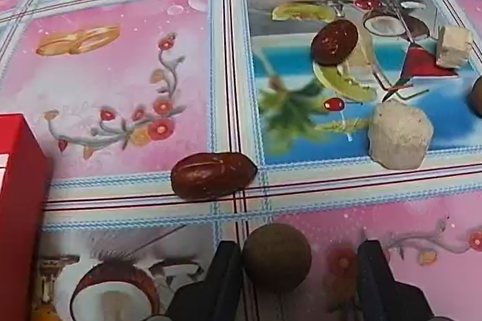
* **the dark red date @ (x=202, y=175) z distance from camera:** 13.9 centimeters
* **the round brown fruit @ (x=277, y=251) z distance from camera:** 12.0 centimeters
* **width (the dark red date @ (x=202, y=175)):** 1.7 centimeters
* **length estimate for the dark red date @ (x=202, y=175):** 3.1 centimeters
